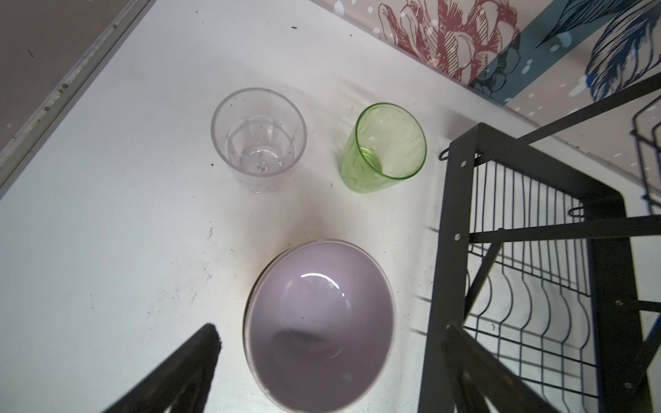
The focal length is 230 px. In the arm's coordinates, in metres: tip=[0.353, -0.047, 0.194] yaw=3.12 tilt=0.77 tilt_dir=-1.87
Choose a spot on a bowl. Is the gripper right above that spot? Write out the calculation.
Bowl: pixel (320, 310)
Spot straight below the gripper: (288, 296)
Offset right in the image: about 0.033 m
Offset up in the image: about -0.013 m
Image right, in the arm's axes = (cos(yaw), sin(yaw)) = (cos(3.12), sin(3.12)) = (-1.000, 0.022)
Image up, in the arm's axes = (-sin(yaw), cos(yaw)) = (-0.022, -1.000)
Move = offset right * image right + offset up * image up = 0.033 * (-1.000, 0.022) + (-0.013) * (-0.022, -1.000) = (-0.033, 0.014) m
New position = tip + move = (0.353, -0.047) + (-0.033, 0.014) = (0.320, -0.033) m
Length of the move = sqrt((-0.033)^2 + 0.014^2) = 0.036 m
Lined up (within 0.02 m)? 0.036 >= 0.02, so no
